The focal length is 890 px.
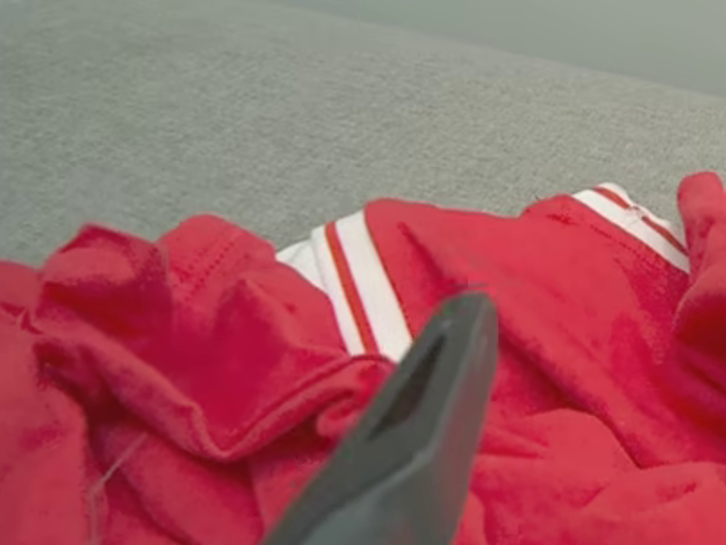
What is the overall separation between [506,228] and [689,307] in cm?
7.4

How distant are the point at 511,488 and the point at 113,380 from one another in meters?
0.080

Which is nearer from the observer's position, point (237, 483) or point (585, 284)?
point (237, 483)

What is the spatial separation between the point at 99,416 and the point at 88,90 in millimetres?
220

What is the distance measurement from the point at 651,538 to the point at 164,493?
0.300ft

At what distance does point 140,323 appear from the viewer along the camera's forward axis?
206 mm

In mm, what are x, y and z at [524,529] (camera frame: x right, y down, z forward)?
(27, 44, 150)

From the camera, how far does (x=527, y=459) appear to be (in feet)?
0.578

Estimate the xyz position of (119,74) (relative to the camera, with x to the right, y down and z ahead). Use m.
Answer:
(-0.095, -0.081, 0.398)

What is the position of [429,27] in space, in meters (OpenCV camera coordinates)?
(0.049, -0.188, 0.686)

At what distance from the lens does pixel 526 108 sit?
357mm

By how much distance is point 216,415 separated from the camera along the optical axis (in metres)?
0.190

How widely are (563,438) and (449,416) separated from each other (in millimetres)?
104

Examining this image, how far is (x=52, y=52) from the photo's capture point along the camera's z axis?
420mm

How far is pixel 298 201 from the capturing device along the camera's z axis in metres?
0.308

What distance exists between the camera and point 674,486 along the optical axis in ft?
0.509

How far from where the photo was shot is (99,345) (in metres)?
0.194

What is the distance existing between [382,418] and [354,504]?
0.012m

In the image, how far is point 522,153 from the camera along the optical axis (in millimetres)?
324
